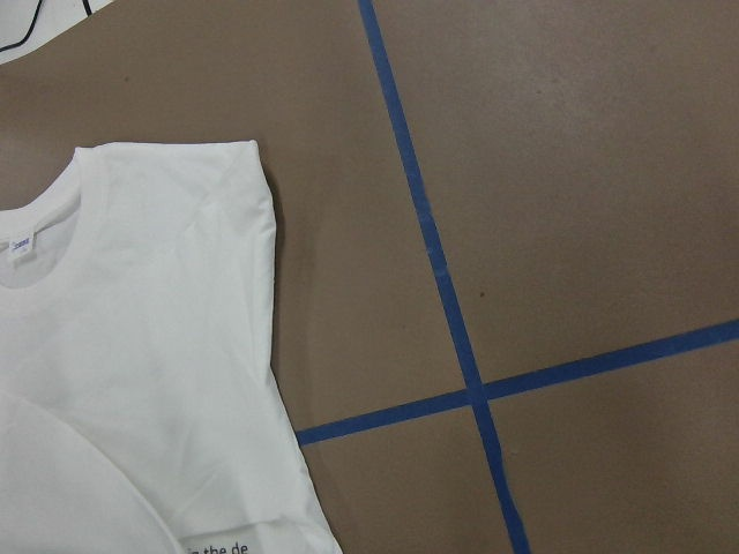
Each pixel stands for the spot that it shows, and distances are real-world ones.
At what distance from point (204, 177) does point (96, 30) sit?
0.192m

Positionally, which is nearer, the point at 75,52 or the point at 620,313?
the point at 620,313

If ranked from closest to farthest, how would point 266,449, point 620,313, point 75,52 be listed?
point 620,313 → point 266,449 → point 75,52

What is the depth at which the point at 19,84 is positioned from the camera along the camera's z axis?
503mm

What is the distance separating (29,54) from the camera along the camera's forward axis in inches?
19.79

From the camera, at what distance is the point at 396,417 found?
341mm

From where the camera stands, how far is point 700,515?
0.914 ft

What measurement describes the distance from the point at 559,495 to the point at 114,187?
1.326 ft

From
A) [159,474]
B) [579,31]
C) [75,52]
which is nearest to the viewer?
[579,31]

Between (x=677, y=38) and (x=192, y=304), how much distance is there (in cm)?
36.3

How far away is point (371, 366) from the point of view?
0.351 metres

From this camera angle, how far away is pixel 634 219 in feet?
1.001

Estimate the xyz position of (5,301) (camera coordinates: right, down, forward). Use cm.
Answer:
(-32.9, 2.4, 47.8)

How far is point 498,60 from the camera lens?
0.344 m

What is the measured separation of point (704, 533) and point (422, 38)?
13.36 inches

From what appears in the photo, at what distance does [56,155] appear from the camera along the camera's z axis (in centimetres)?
47.6

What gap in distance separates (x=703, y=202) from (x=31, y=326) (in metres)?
0.515

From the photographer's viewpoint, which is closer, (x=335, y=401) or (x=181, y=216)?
(x=335, y=401)

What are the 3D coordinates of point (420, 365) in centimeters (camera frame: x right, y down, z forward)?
(3.2, 5.7, 34.0)

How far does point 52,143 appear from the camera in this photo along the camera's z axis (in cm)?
47.9

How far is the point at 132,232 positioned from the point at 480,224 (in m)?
0.282

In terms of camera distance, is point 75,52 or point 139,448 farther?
point 75,52

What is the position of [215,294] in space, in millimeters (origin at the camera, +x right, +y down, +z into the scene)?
(-115, 14, 394)
